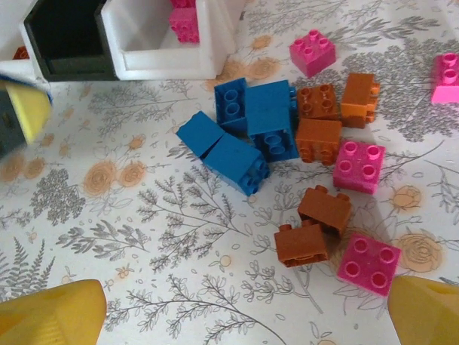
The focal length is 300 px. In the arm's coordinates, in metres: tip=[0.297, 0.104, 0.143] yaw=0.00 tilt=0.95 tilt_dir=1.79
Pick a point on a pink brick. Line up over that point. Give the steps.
Pink brick: pixel (369, 262)
Where the gripper would land: (302, 313)
Offset right in the image ≈ 0.048 m
Offset up in the image ≈ 0.027 m
Image right, in the arm's axes = (cos(yaw), sin(yaw)) = (cos(0.00), sin(0.00)) = (1.000, 0.000)
Image up, in the arm's axes = (-sin(yaw), cos(yaw)) = (0.000, 1.000)
Move = offset right × image right + offset up × image up = 0.048 × (1.000, 0.000) + 0.027 × (0.000, 1.000) = (0.048, 0.027) m
New position = tip + move = (0.297, 0.104) + (0.048, 0.027) = (0.345, 0.131) m
Length of the move = √(0.048² + 0.027²) = 0.055 m
Lined up already (within 0.02 m)? 0.055 ≥ 0.02, so no
